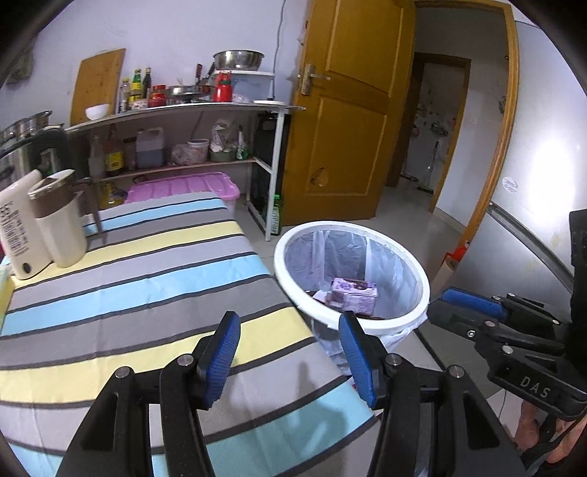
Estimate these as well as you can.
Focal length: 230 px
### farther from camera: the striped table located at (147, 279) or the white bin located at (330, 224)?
the white bin

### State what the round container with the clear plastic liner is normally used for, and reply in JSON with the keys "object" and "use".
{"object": "bin", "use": "holding rubbish until it is thrown out"}

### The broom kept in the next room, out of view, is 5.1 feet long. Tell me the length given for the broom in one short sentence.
The broom is 5.1 feet long.

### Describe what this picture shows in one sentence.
Black robot grippers reach into a kitchen-like room with a striped table, a lined white bin, cluttered shelves and an open wooden door.

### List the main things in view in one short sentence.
In view are a striped table, a white bin with a clear liner, a purple printed carton, shelves with bottles and metal bowls, a pink basket, a wooden door and black grippers.

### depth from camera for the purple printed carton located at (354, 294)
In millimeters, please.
approximately 341 millimeters

